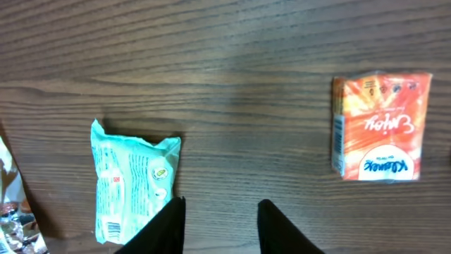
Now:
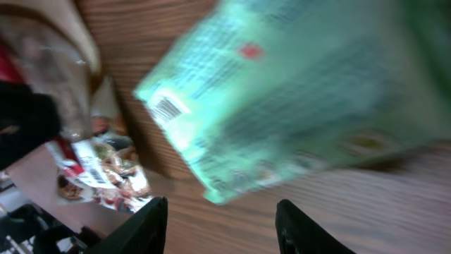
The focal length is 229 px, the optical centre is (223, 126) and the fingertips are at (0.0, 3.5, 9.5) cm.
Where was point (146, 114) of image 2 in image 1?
[48, 196]
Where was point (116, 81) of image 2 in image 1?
[24, 176]
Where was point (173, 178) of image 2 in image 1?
[67, 238]
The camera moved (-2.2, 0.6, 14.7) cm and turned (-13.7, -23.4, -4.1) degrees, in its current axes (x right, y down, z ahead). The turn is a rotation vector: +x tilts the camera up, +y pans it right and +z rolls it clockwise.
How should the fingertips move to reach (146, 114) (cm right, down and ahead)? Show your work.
Same point in image 1: (48, 196)
Lens distortion: small, but the point shifts too little to triangulate reliably
Depth ≈ 15.4 cm
Right of the camera = (x - centre x) · depth / focal length = (146 - 223) · 15.4 / 229 = -5.2 cm
Down from the camera = (y - centre y) · depth / focal length = (114 - 126) · 15.4 / 229 = -0.8 cm
From the fingertips = (right, down, depth) - fingertips = (-5.2, -0.8, 15.4) - (0.0, 3.5, 9.5) = (-5.2, -4.3, 5.9) cm
Would closing now pinch that exact spot? no
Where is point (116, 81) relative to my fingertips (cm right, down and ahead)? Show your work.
Same point in image 1: (24, 176)
Lens distortion: small
Without the rotation = (24, 176) rotated by (13.7, 23.4, 4.1) degrees = (152, 107)
Parallax in x = 152 - 116 = 36 px
Pixels from centre = 152 - 223 = -71 px
Depth = (focal length · move right - pixels from centre · move ahead) / parallax = (229 · (-2.2) - (-71) · 14.7) / 36 = (-503.8 - (-1043.7)) / 36 = 539.9 / 36 = 15.0 cm
Right of the camera = (x - centre x) · depth / focal length = (116 - 223) · 15.0 / 229 = -7.0 cm
Down from the camera = (y - centre y) · depth / focal length = (81 - 126) · 15.0 / 229 = -2.9 cm
From the fingertips = (right, down, depth) - fingertips = (-7.0, -2.9, 15.0) - (0.0, 3.5, 9.5) = (-7.0, -6.4, 5.5) cm
Would closing now pinch that exact spot? no
